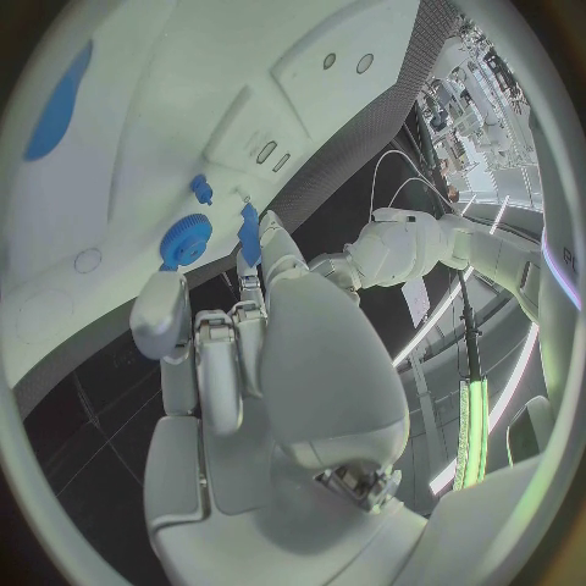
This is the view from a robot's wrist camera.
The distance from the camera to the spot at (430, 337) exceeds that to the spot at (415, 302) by 48 in.
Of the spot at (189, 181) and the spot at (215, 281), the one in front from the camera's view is the spot at (189, 181).
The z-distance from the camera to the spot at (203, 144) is 3 in.
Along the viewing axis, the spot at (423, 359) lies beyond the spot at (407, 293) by 51 in.
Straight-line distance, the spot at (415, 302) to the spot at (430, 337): 82 in.
